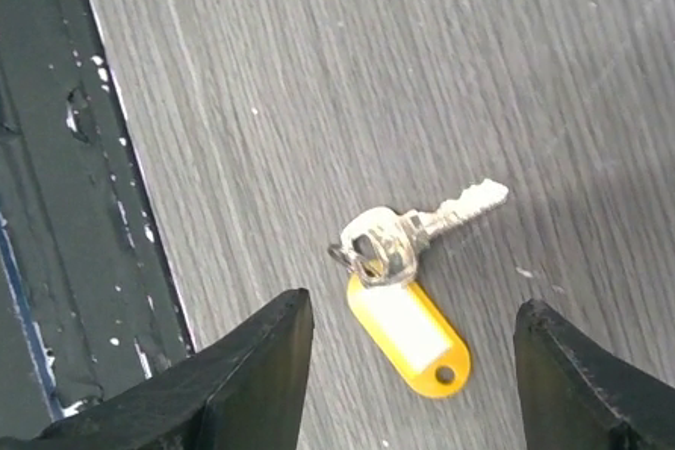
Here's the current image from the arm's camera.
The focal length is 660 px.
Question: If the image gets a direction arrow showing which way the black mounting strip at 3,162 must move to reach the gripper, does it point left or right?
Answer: Right

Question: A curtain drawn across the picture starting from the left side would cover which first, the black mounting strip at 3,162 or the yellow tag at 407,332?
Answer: The black mounting strip

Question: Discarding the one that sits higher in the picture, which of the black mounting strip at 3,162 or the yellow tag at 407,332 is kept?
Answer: The yellow tag

